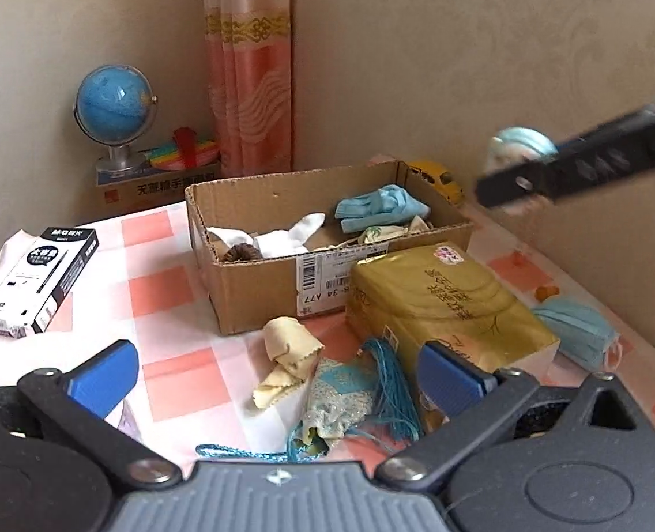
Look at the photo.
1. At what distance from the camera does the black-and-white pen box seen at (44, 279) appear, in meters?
0.336 meters
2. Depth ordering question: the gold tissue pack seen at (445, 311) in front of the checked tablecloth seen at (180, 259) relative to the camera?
Yes
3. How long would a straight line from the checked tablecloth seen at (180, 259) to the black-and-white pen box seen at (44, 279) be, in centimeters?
13.7 centimeters
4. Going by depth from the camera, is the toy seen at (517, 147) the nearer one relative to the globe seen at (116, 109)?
Yes
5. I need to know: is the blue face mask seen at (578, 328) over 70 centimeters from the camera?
No
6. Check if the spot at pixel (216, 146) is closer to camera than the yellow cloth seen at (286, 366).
No
